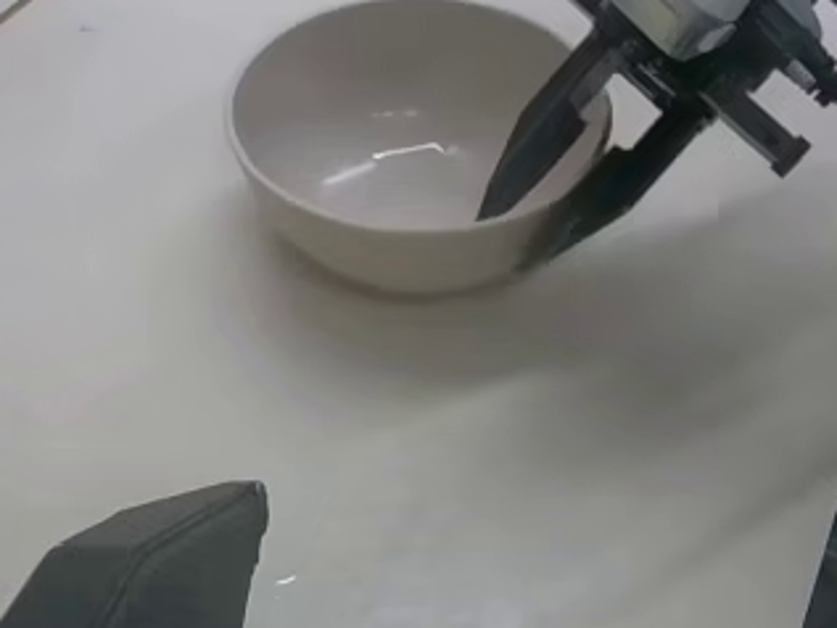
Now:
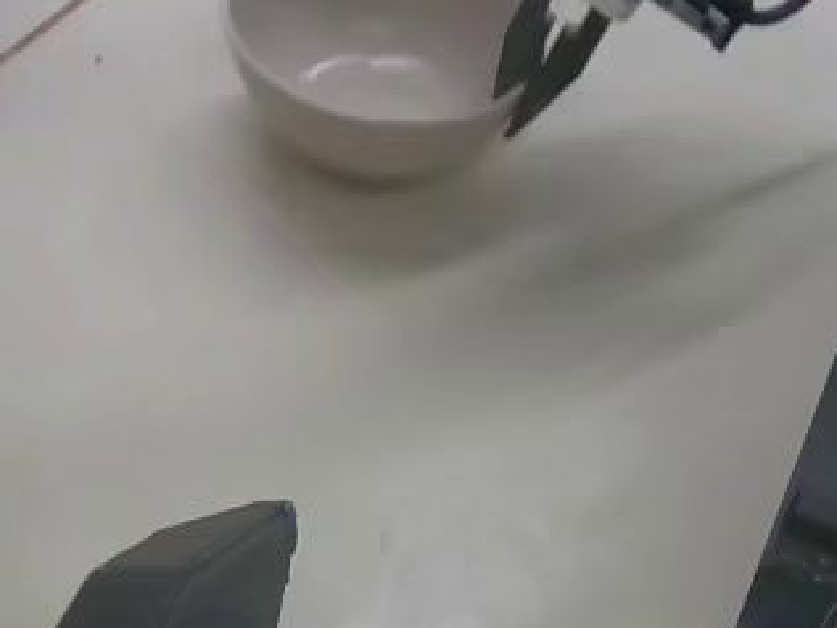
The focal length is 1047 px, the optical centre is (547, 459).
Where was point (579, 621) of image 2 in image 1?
[635, 594]
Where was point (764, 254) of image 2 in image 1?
[810, 196]
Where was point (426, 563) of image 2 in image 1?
[460, 538]
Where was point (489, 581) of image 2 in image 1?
[531, 555]
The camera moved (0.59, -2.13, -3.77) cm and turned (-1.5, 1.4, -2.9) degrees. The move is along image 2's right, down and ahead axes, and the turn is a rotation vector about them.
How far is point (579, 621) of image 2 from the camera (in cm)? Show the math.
Match in image 1: (635, 594)
Lens distortion: small
Without the rotation = (635, 594) rotated by (1.5, -1.4, 2.9) degrees = (603, 570)
Parallax in y = 570 - 621 = -51 px
Pixels from centre = 570 - 459 = 111 px
Depth = (focal length · move down - pixels from centre · move ahead) / parallax = (1047 · (-2.13) - 111 · (-3.77)) / (-51) = (-2230.11 - (-418.47)) / (-51) = -1811.64 / (-51) = 35.5 cm
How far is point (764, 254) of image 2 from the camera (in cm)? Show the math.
Match in image 1: (810, 196)
Lens distortion: small
Without the rotation = (810, 196) rotated by (1.5, -1.4, 2.9) degrees = (798, 181)
Parallax in y = 181 - 254 = -73 px
Pixels from centre = 181 - 459 = -278 px
Depth = (focal length · move down - pixels from centre · move ahead) / parallax = (1047 · (-2.13) - (-278) · (-3.77)) / (-73) = (-2230.11 - 1048.06) / (-73) = -3278.17 / (-73) = 44.9 cm
